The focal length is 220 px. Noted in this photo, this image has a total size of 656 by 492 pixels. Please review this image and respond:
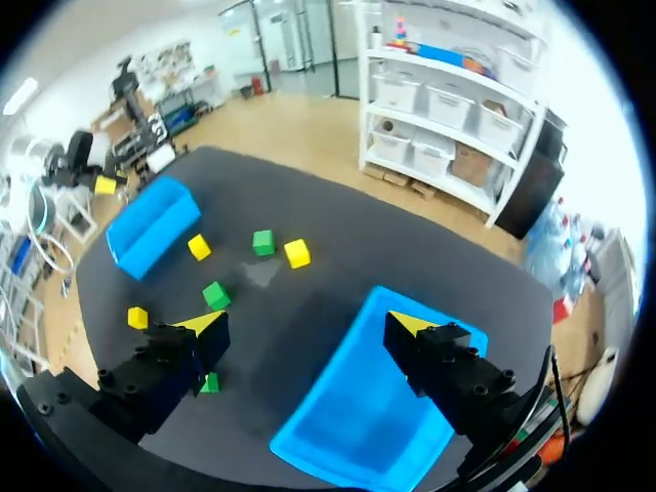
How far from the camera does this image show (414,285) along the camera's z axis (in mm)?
310

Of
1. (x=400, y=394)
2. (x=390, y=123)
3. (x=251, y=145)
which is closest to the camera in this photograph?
(x=400, y=394)

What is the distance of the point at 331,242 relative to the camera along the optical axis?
1.231ft

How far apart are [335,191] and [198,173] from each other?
1.425 ft

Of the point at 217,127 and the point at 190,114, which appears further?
the point at 190,114

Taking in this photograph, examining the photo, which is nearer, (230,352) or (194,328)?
(194,328)

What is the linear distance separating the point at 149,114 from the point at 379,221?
4.344 metres

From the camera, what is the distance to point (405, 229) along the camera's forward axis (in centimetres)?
37.7

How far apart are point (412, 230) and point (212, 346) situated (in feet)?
1.232

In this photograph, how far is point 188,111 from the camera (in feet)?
10.394

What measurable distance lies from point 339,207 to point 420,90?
1231mm

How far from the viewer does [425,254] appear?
34.0cm

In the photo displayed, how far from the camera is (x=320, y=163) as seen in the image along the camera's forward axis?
1.816 m

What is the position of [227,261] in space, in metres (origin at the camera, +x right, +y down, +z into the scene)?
(-0.160, 0.040, 0.370)

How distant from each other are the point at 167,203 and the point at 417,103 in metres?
1.464

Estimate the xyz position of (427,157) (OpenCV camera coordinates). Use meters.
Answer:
(0.737, -0.542, 1.212)

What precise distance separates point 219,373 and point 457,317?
367 mm

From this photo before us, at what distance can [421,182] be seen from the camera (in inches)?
56.37

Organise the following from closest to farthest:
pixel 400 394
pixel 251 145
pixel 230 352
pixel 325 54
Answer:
1. pixel 400 394
2. pixel 230 352
3. pixel 251 145
4. pixel 325 54

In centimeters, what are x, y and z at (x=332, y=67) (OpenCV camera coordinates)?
(27.7, -279.4, 267.6)

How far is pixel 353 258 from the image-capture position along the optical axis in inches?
13.83

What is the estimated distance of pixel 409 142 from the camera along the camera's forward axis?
1.253 meters

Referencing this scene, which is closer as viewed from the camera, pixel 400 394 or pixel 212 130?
pixel 400 394
